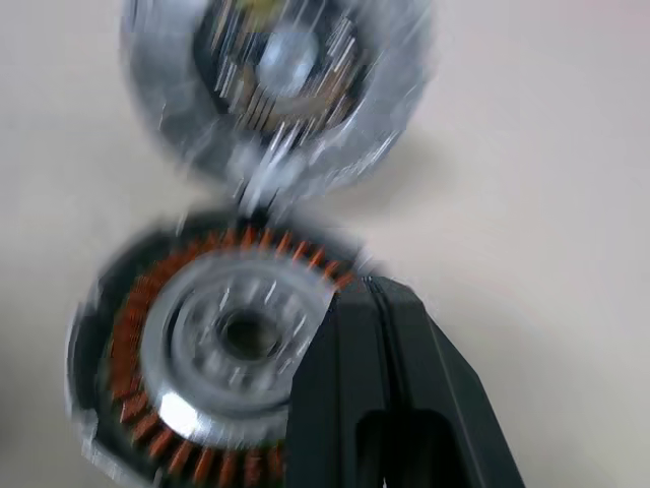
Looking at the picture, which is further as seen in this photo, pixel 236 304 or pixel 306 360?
pixel 236 304

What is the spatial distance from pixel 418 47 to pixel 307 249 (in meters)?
0.08

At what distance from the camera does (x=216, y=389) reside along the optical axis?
0.11 metres

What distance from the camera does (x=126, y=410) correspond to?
0.334 ft

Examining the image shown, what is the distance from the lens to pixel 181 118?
12.1 cm

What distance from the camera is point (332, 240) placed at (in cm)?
14.5

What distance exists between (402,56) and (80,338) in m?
0.13

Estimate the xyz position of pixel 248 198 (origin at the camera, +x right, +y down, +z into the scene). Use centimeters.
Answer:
(-2.4, -1.6, 13.6)

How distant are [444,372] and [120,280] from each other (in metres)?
0.10

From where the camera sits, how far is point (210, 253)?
0.13 metres

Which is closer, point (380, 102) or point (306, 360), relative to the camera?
point (306, 360)

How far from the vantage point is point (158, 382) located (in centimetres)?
10.6

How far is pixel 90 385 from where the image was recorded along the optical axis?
102 mm

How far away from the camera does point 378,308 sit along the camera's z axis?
0.07 m

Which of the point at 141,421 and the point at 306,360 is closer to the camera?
the point at 306,360

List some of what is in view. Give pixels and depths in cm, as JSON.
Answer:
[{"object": "lid", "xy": [274, 81], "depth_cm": 12.8}]

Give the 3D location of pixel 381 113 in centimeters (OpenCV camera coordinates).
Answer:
(2.1, -4.5, 13.7)

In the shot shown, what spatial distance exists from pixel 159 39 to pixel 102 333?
0.08m
